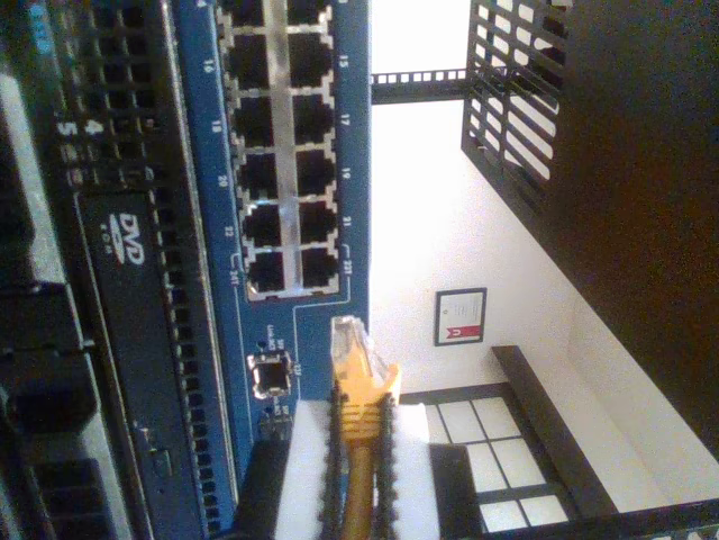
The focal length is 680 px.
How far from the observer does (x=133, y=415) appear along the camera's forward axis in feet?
0.617

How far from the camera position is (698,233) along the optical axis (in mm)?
286

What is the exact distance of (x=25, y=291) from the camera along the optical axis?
0.531ft

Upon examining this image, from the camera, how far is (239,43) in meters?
0.156

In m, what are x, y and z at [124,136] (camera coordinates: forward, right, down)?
(0.150, -0.053, -0.028)

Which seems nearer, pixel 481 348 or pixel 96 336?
pixel 96 336

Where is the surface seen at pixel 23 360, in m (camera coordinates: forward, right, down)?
(0.173, -0.086, 0.023)

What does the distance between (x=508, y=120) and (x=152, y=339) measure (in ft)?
1.252

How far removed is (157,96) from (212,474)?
4.46 inches

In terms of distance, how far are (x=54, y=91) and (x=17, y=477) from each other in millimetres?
108

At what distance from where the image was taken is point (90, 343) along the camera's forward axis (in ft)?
0.576

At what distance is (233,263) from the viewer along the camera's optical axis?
0.598 feet

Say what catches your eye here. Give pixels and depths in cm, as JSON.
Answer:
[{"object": "single small square port", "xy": [271, 375], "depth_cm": 20.2}, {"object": "port block", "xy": [279, 147], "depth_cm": 16.9}, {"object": "framed notice", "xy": [461, 316], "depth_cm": 352.4}]

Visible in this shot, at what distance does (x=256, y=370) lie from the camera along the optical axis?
20.1 centimetres

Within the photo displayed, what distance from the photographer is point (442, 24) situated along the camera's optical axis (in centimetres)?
247.8

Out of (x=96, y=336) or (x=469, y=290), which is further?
(x=469, y=290)

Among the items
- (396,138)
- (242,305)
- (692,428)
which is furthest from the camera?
(396,138)

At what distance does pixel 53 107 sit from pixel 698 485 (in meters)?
2.953
